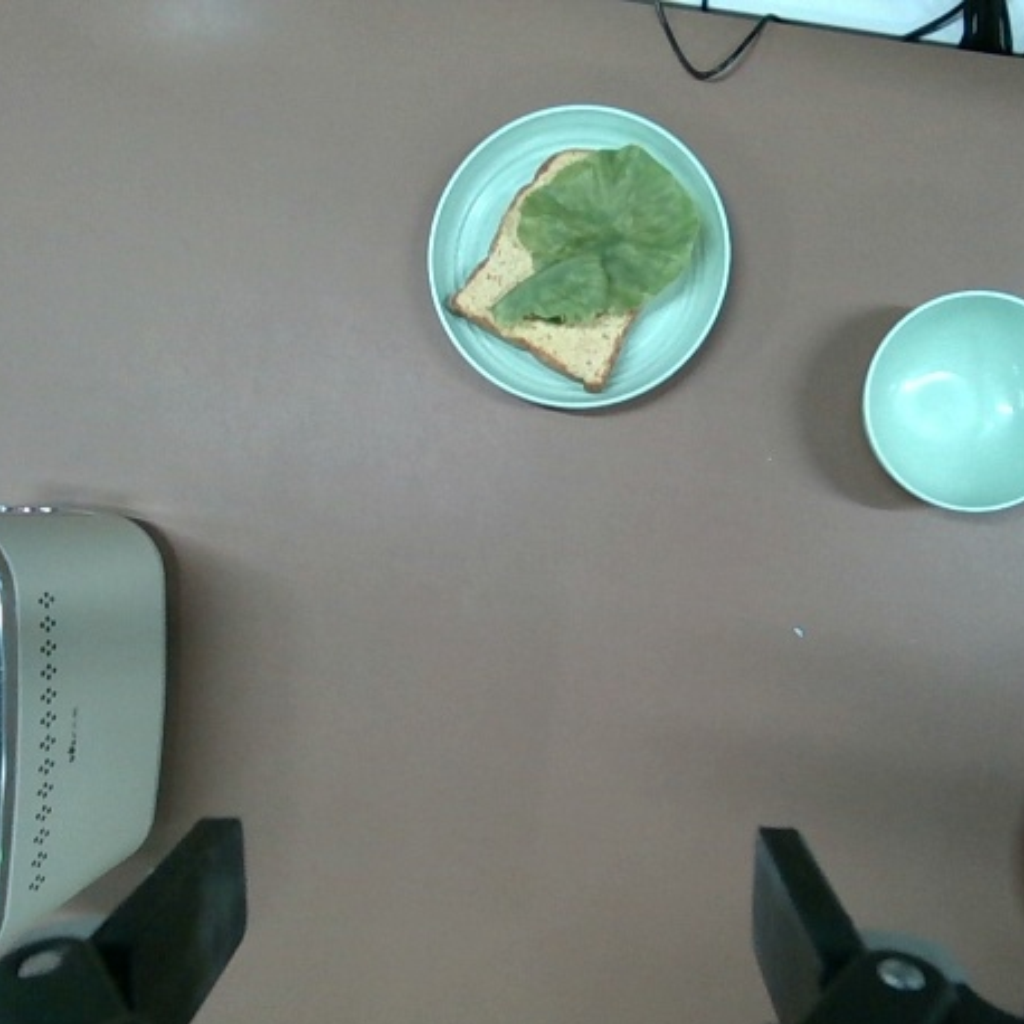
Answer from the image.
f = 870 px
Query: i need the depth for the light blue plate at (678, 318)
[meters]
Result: 0.58 m
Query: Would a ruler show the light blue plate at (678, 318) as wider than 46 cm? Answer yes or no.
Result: No
